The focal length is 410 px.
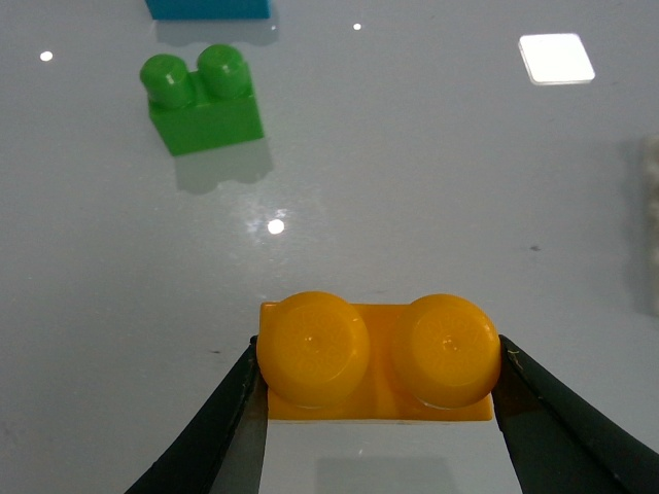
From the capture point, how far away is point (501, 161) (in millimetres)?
278

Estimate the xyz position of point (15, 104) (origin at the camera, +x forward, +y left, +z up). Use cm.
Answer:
(29.7, 22.9, 10.8)

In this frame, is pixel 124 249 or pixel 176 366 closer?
pixel 176 366

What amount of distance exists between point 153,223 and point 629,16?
0.409 metres

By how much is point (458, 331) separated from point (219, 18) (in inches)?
13.03

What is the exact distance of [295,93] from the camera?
301 mm

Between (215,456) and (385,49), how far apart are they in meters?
0.326

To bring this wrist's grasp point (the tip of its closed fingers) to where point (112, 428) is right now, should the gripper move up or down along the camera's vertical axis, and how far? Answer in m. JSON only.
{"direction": "down", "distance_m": 0.069}

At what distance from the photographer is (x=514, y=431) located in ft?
0.278

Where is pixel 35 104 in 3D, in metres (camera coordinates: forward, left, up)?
(0.297, 0.214, 0.108)

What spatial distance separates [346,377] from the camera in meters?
0.089

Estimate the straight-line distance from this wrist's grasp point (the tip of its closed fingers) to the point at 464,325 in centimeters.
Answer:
2.4

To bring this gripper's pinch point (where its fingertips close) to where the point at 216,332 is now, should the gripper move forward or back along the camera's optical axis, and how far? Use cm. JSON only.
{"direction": "forward", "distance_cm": 12.7}

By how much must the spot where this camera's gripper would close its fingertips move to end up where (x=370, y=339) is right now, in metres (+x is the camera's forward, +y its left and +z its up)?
(0.001, -0.001, 0.000)

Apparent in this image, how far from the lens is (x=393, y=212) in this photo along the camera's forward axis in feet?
0.856

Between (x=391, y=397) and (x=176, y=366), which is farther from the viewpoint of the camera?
(x=176, y=366)

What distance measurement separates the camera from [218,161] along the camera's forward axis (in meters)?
0.276

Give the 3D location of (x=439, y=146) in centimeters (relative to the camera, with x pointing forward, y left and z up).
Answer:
(28.3, -7.5, 7.3)

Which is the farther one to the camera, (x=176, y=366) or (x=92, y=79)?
(x=92, y=79)

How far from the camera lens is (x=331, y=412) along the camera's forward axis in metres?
0.098

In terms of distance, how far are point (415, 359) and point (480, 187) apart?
8.11 inches

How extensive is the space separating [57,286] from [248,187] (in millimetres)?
128

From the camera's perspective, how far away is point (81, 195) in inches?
10.45

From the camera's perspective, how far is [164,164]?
27.5 centimetres

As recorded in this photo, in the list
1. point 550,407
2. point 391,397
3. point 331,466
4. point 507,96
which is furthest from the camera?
point 507,96

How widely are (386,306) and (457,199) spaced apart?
0.181 metres

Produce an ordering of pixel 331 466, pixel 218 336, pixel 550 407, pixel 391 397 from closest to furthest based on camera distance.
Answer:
pixel 550 407
pixel 391 397
pixel 331 466
pixel 218 336
